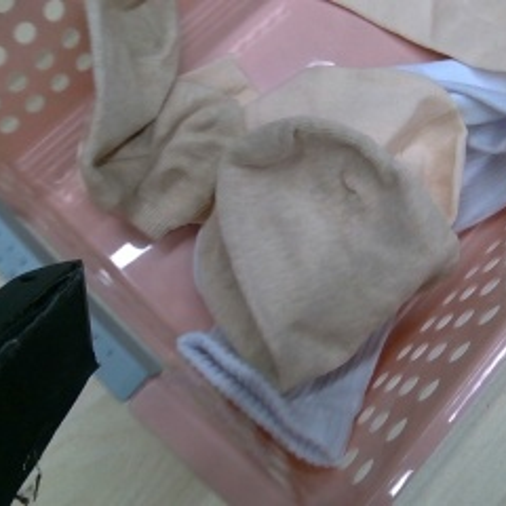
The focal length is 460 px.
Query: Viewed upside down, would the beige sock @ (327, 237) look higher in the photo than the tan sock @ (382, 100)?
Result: yes
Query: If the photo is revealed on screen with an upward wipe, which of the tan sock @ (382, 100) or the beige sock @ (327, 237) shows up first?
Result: the beige sock
